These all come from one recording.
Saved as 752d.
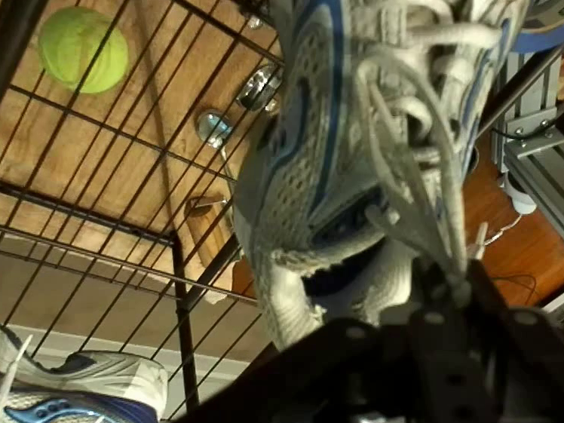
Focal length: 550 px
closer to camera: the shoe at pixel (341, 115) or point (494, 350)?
point (494, 350)

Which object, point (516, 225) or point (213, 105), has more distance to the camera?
point (516, 225)

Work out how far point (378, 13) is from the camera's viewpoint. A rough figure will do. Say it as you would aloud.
one hundred fifty-nine millimetres

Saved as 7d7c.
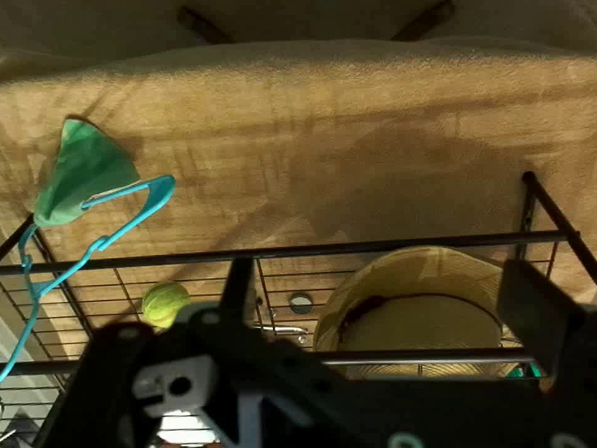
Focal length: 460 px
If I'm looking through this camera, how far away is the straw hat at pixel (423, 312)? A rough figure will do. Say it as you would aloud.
five hundred seventy-nine millimetres

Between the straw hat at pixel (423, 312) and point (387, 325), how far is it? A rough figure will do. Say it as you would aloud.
forty-eight millimetres

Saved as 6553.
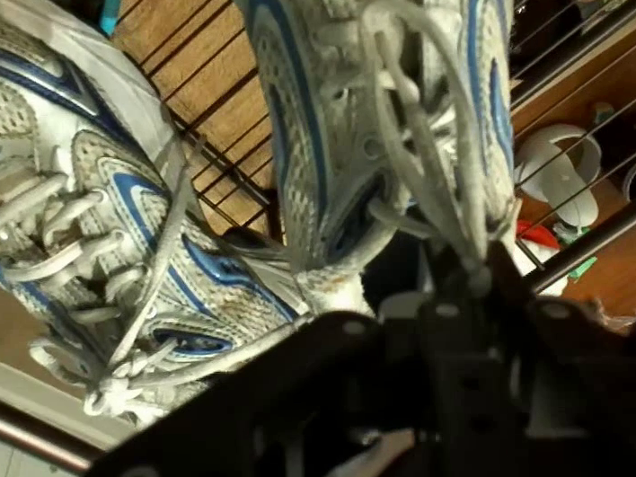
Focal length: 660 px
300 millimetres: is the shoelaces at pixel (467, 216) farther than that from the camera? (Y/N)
N

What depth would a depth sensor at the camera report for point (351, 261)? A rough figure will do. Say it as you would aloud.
one hundred seventy-two millimetres

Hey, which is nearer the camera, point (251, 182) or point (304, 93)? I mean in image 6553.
point (304, 93)

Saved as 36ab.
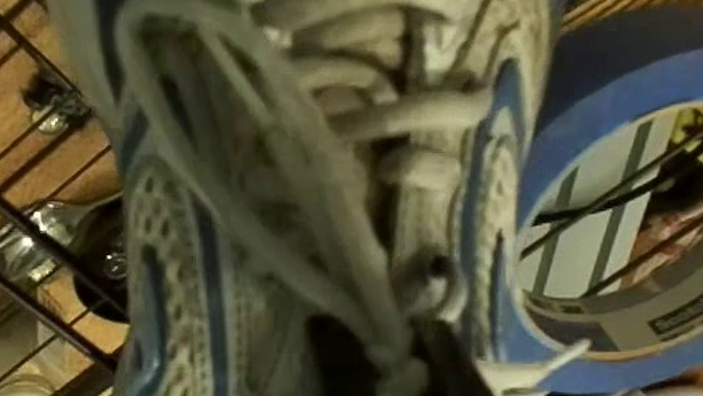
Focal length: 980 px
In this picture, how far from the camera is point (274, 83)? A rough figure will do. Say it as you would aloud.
one hundred fifty-nine millimetres

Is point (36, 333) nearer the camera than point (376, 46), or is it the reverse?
point (376, 46)

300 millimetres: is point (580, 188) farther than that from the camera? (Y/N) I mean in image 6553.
Y

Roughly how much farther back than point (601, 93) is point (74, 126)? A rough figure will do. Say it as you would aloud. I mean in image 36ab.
three hundred eighteen millimetres

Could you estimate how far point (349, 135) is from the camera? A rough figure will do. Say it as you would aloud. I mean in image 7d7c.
six hundred thirty-nine millimetres

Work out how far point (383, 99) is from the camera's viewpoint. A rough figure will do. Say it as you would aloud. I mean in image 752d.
one hundred sixty-one millimetres

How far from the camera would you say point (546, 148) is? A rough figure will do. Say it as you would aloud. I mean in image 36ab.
two hundred forty-three millimetres

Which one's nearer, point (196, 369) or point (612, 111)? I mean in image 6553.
point (196, 369)

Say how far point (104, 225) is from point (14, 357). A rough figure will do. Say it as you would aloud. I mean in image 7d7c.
three hundred fifteen millimetres

